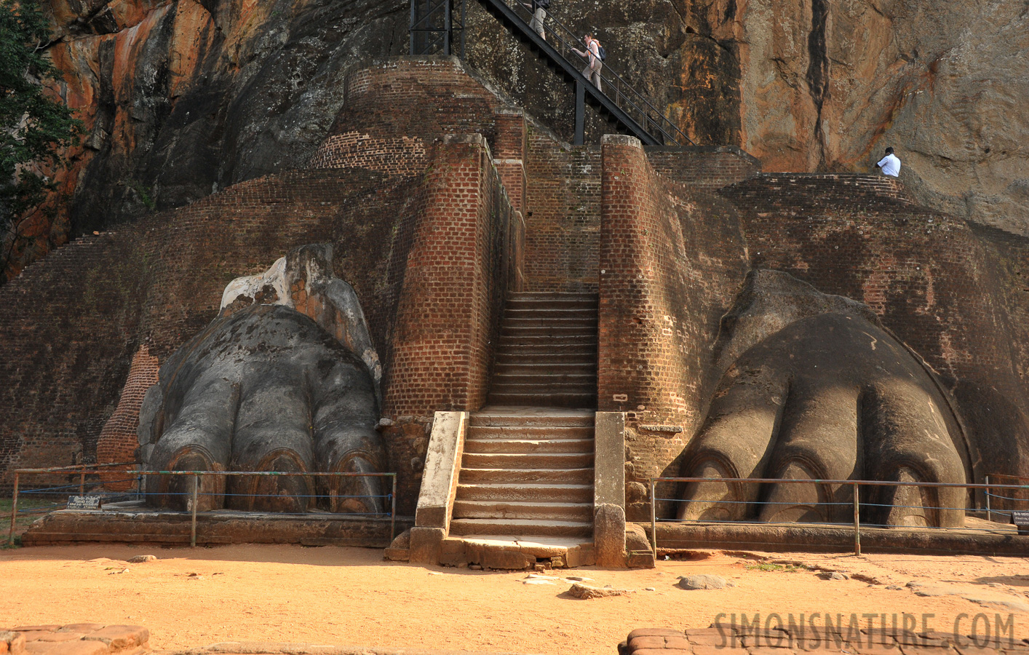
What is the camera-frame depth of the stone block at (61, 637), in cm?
551.6
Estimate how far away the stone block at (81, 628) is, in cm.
569.1
